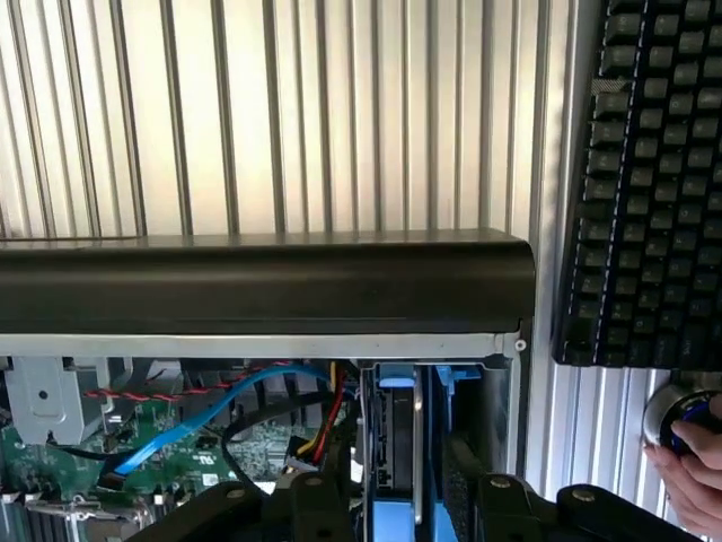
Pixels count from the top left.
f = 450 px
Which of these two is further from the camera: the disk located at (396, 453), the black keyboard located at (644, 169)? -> the black keyboard
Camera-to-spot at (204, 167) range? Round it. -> 36 cm
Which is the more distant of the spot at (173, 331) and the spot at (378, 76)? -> the spot at (378, 76)
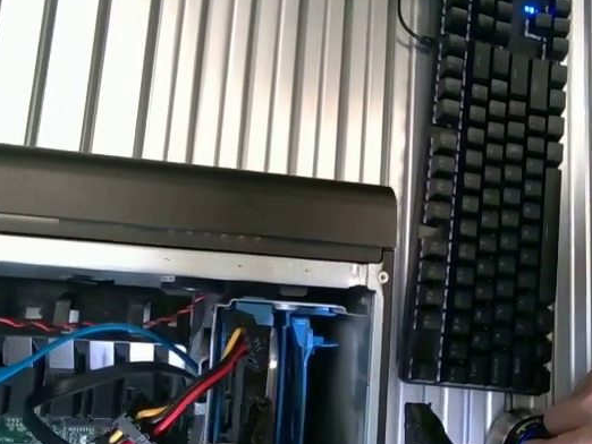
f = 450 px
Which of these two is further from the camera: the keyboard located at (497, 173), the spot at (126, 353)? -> the keyboard located at (497, 173)
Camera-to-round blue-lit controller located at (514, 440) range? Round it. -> 34 cm
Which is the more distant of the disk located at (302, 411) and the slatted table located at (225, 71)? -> the slatted table
